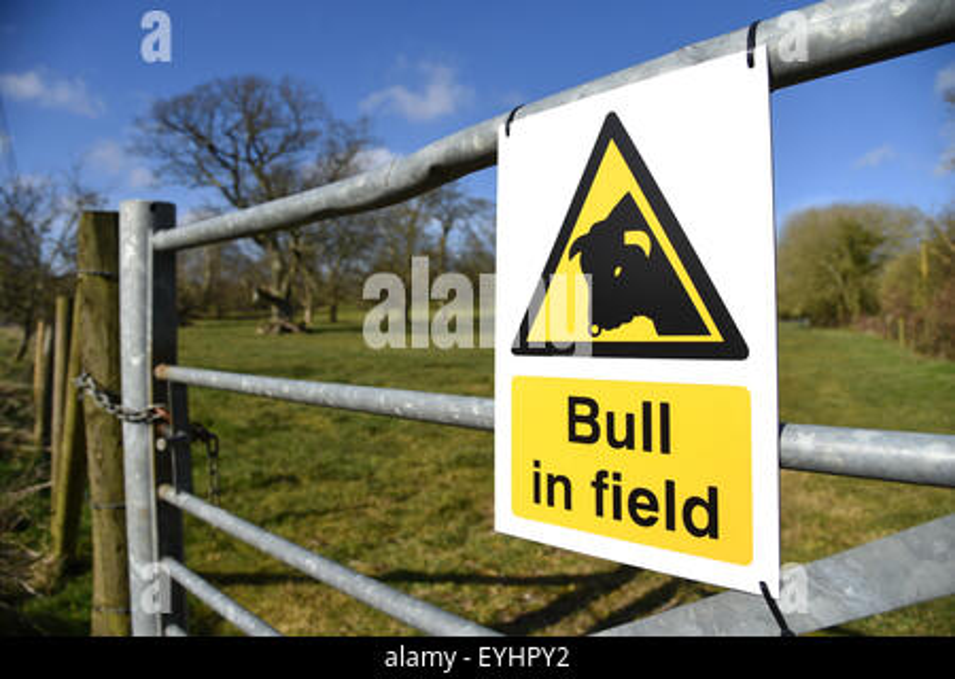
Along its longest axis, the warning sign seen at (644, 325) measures 0.4 m.
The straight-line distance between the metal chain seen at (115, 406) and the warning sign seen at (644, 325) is 1.1 m.
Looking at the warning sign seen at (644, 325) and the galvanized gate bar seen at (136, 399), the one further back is the galvanized gate bar.
